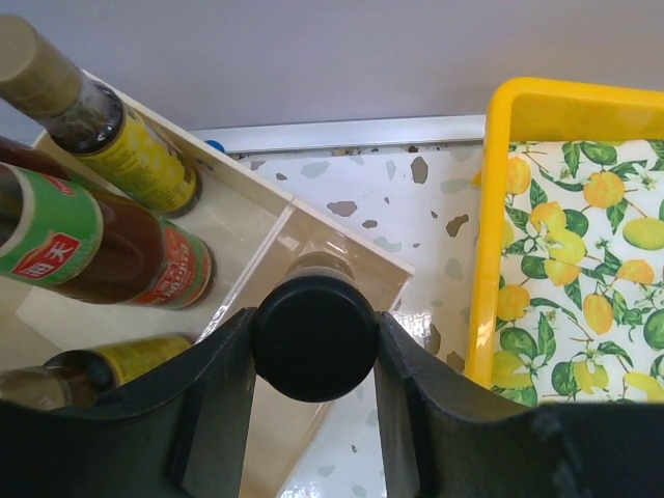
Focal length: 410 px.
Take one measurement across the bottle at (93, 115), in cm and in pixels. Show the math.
Actual size ≈ 3.6 cm
Edges: (65, 150), (113, 91)
Size in the image = √((113 − 65)² + (150 − 91)²) = 76 px
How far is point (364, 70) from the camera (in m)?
0.251
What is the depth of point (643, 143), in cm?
24.8
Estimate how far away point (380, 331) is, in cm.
12.3
